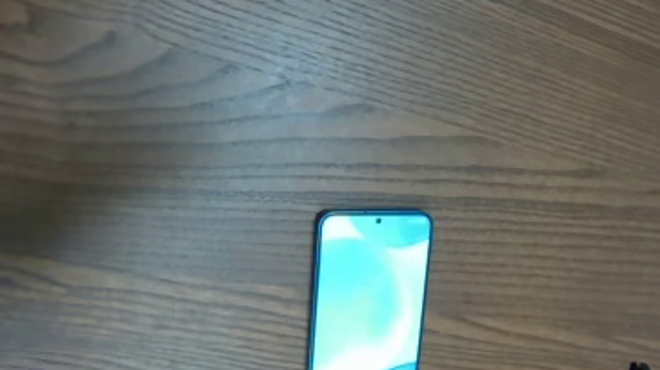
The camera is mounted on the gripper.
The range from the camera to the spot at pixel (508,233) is 398 millimeters.
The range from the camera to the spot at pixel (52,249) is 306 millimeters.
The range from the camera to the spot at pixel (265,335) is 352 millimeters.
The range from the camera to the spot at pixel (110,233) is 313 millimeters.
